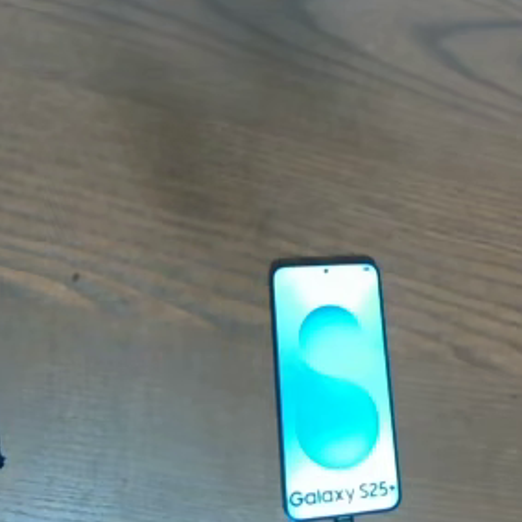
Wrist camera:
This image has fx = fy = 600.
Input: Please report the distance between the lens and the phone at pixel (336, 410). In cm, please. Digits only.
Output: 38.1
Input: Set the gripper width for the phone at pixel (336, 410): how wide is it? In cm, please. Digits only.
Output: 7.4
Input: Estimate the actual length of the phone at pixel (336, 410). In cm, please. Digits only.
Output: 16.0
